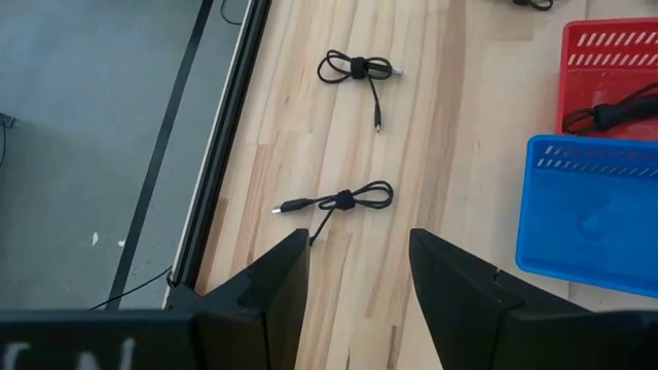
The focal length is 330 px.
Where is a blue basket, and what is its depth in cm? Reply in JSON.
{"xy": [588, 225], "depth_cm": 30.0}
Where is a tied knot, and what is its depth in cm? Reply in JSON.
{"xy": [345, 201], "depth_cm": 36.3}
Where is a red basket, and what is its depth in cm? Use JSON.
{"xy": [609, 67], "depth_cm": 31.8}
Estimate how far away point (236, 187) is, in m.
0.422
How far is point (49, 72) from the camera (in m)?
1.948
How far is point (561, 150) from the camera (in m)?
0.280
